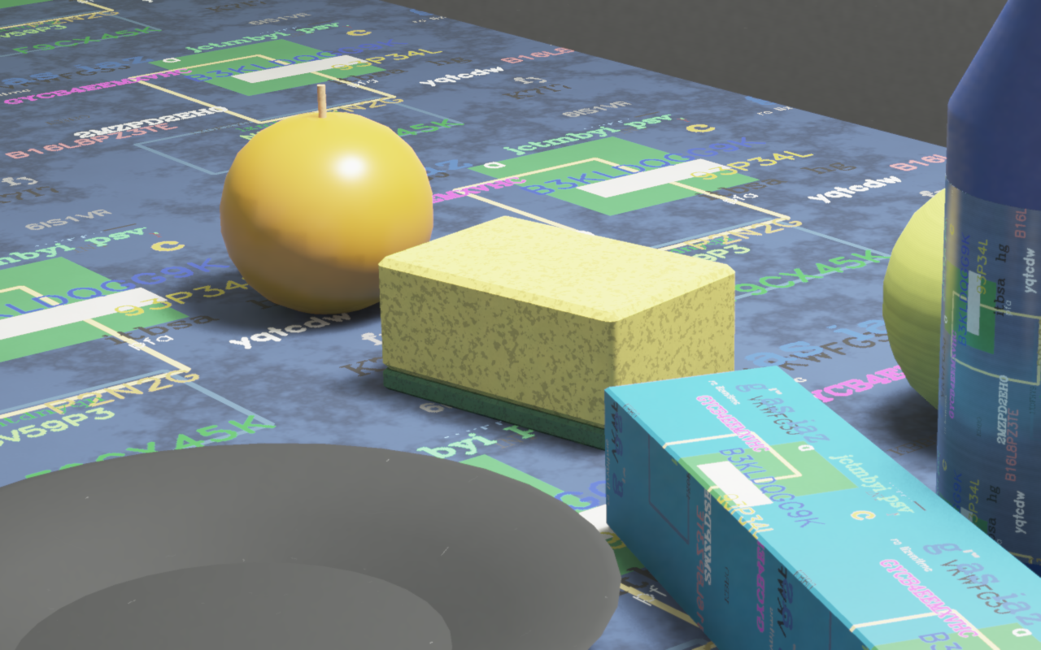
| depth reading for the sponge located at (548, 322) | 70.9 centimetres. |
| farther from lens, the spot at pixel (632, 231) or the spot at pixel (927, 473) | The spot at pixel (632, 231). |
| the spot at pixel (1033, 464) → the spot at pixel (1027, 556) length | 2.3 centimetres. |
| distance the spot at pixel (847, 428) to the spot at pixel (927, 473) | 7.9 centimetres. |
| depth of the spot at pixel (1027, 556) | 59.6 centimetres. |
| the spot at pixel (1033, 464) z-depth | 58.8 centimetres. |
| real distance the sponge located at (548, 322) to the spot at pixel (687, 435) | 10.3 centimetres. |
